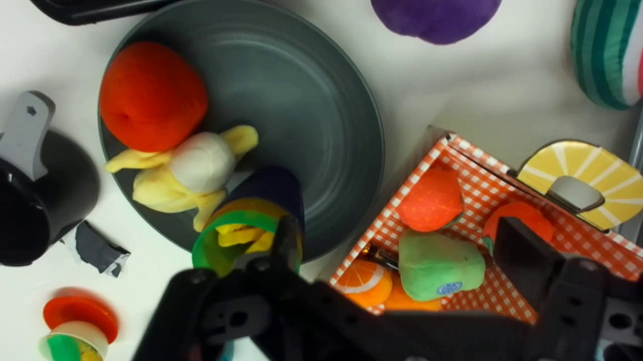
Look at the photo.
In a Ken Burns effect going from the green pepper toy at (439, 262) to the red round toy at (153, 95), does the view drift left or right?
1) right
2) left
2) left
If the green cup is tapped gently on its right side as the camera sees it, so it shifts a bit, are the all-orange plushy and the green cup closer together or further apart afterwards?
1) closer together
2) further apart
2) further apart
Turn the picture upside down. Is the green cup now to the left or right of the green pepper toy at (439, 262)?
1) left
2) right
2) right
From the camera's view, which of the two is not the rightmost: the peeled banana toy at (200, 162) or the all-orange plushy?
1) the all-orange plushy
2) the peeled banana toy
2) the peeled banana toy
